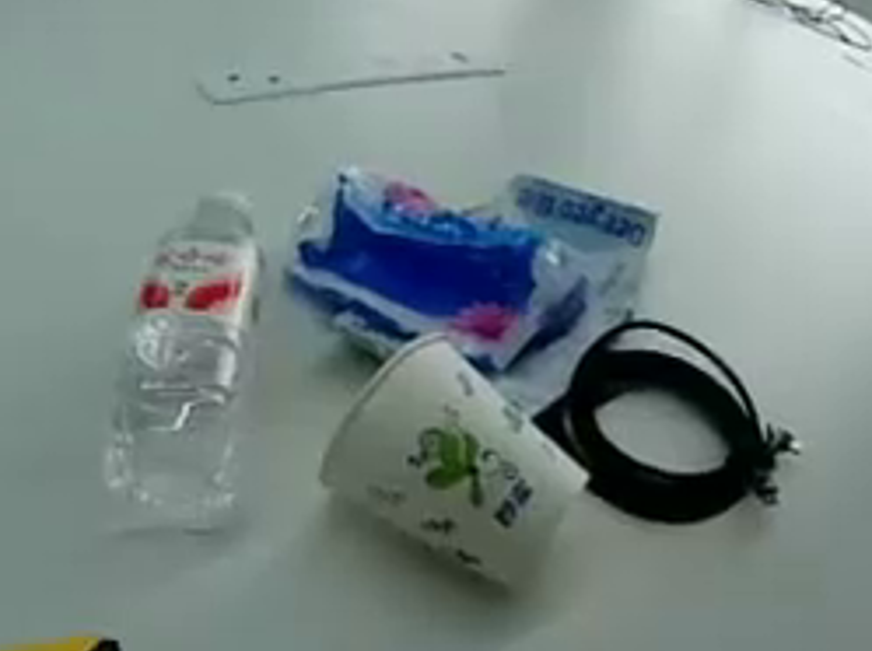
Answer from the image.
(1) Which direction should a lid resting on the paper cup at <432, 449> be shifted in the image to cover the bottle at <166, 467> instead, left or right?
Solution: left
(2) Seen from behind a backlit sign showing this photo, does the paper cup appear to the left or right of the bottle at <166, 467>?
Solution: left
